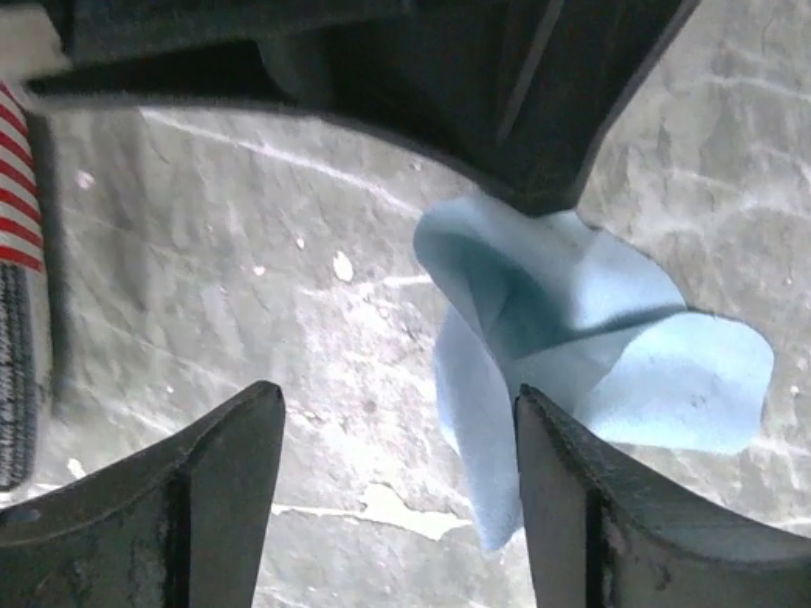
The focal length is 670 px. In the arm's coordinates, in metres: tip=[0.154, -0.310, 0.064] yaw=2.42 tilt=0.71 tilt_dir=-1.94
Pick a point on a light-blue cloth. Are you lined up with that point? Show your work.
Light-blue cloth: pixel (568, 321)
Where the gripper would land if lowered vertically: (449, 343)
Error right in the image ~ 0.032 m
Error up in the image ~ 0.009 m
Image right, in the arm's axes = (cos(yaw), sin(yaw)) = (cos(2.42), sin(2.42)) = (-0.751, 0.661)
Image up, in the arm's axes = (-sin(yaw), cos(yaw)) = (-0.661, -0.751)
Move = error right * image right + error up * image up = 0.032 * (-0.751, 0.661) + 0.009 * (-0.661, -0.751) = (-0.030, 0.014) m
New position = tip + move = (0.154, -0.310) + (-0.030, 0.014) = (0.124, -0.296) m
Distance to move = sqrt((-0.030)**2 + 0.014**2) = 0.033 m
Lined up (within 0.02 m)? 0.033 >= 0.02, so no
